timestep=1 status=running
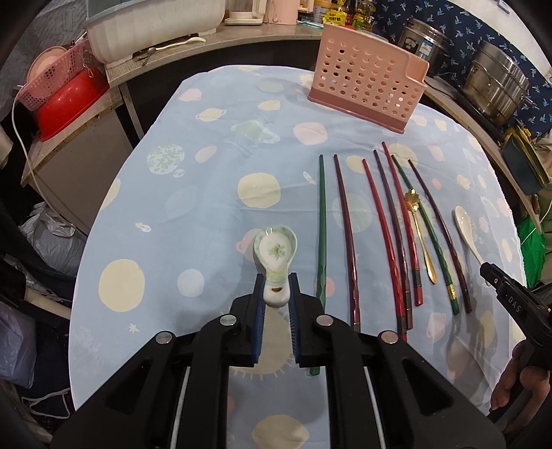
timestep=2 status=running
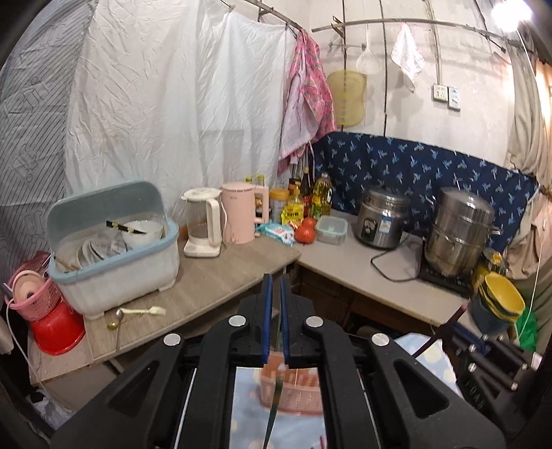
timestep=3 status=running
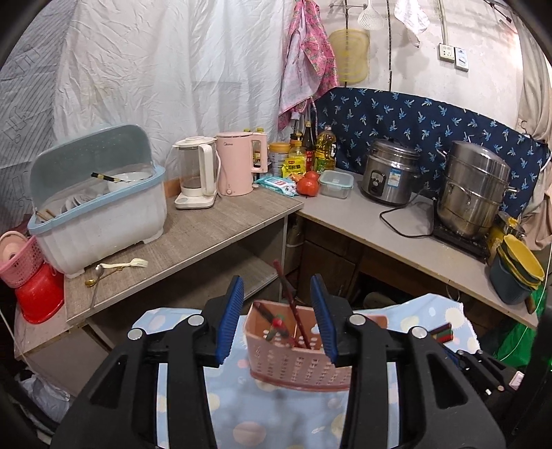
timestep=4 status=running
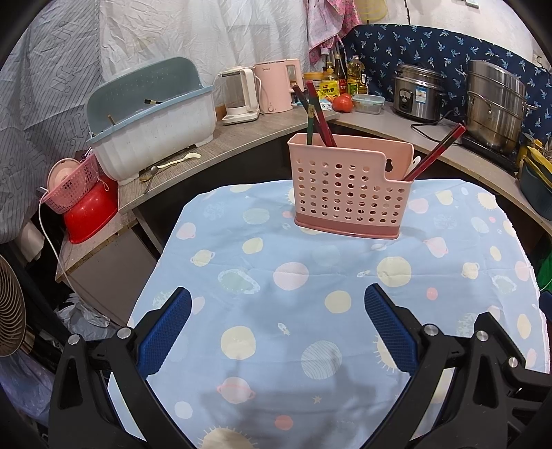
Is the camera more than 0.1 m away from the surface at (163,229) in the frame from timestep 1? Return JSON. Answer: {"value": true}
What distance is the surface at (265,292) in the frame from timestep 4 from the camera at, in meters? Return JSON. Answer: {"value_m": 0.280}
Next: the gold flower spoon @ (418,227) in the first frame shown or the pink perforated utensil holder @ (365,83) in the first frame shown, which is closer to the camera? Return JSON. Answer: {"value": "gold flower spoon"}
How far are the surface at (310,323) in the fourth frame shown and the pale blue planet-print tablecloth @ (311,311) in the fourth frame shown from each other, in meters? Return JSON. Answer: {"value_m": 0.017}
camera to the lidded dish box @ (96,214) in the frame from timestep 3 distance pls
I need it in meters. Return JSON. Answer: {"value_m": 0.345}
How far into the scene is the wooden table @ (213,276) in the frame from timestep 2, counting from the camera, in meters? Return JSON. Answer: {"value_m": 0.657}
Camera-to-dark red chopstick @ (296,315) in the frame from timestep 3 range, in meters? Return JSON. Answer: {"value_m": 0.265}
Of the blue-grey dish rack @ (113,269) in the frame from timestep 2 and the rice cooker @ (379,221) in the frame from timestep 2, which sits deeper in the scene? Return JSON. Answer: {"value": "rice cooker"}
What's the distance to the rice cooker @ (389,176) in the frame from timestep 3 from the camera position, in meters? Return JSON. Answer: {"value_m": 0.762}
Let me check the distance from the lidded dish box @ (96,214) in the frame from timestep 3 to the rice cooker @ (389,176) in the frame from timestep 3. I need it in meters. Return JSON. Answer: {"value_m": 0.971}
